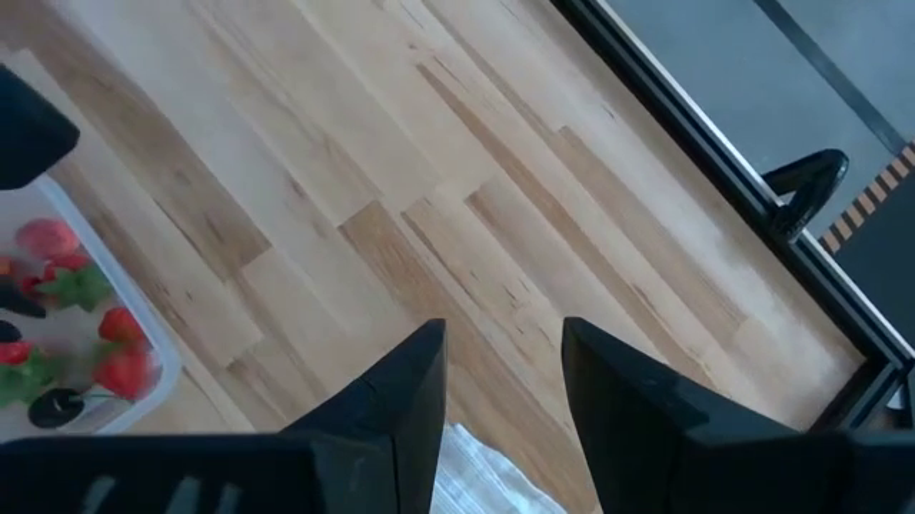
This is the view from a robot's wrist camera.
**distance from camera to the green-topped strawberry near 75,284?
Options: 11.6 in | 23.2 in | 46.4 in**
11.6 in

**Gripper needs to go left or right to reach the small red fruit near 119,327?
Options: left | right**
left

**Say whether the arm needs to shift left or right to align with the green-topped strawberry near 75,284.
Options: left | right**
left

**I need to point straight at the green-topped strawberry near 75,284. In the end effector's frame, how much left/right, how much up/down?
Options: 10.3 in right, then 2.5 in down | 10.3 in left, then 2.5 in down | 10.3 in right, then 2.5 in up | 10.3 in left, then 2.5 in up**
10.3 in left, then 2.5 in down

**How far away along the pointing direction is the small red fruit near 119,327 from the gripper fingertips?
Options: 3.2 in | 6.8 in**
6.8 in

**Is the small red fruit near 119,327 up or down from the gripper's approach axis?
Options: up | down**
down

